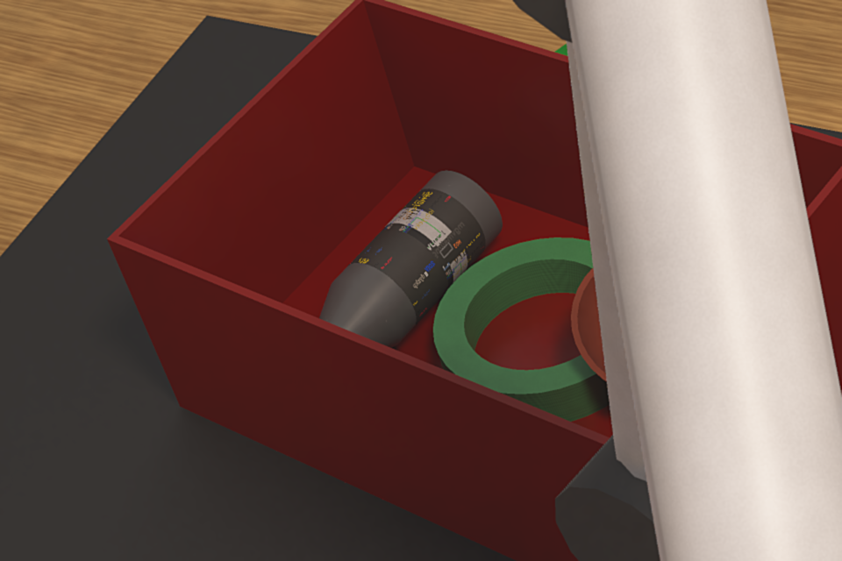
In the real scene, the bottle @ (414,259) and the spot at (560,482) are separated by twenty-one centimetres, point to point.
Of the pair the spot at (1,95) and the bottle @ (414,259), the one farther out is the spot at (1,95).
The depth of the spot at (560,482) is one hundred four centimetres.
The distance from the camera to the spot at (506,103) is one hundred twenty-three centimetres.
The picture puts the spot at (122,147) at a depth of one hundred forty-one centimetres.
